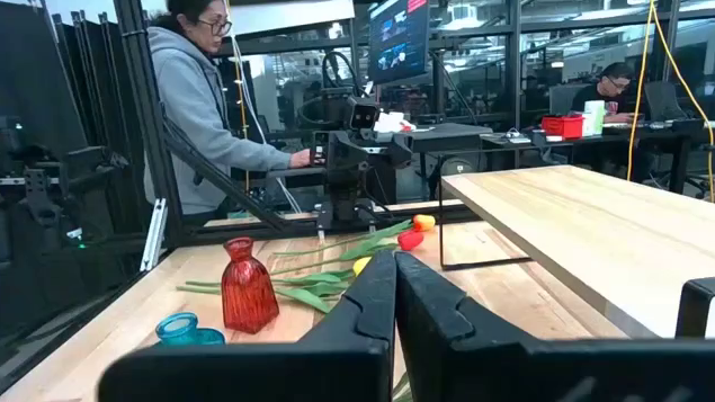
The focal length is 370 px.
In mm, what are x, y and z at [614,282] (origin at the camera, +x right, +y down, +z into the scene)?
(145, 46, 201)

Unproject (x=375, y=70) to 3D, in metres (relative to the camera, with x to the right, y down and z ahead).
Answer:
(0.080, -0.575, 1.603)

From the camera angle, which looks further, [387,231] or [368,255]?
[387,231]

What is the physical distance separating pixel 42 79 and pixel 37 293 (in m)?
1.255

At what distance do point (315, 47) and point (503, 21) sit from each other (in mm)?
1906

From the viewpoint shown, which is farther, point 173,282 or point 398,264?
point 173,282

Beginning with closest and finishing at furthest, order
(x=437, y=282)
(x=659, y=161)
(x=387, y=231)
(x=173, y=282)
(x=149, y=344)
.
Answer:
1. (x=437, y=282)
2. (x=149, y=344)
3. (x=173, y=282)
4. (x=387, y=231)
5. (x=659, y=161)

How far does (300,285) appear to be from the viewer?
0.560 metres

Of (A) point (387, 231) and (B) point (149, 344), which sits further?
(A) point (387, 231)

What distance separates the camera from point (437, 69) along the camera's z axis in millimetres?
1589

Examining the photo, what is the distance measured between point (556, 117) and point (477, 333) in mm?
2745

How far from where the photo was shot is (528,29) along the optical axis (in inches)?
143.27

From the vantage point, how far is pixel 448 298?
0.239 ft

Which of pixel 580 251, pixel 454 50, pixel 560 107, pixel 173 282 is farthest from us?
pixel 454 50

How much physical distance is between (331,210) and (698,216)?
628 millimetres

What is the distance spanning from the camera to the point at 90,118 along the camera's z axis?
244.0 centimetres

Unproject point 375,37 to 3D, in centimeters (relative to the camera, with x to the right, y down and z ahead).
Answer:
(7.9, -70.9, 157.9)

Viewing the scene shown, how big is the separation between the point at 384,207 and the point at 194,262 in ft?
1.389

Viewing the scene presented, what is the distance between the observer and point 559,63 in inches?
145.79

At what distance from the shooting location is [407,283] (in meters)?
0.083

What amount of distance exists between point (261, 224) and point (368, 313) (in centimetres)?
78.9

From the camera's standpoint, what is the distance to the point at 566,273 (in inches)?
8.92

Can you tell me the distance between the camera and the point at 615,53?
3662mm
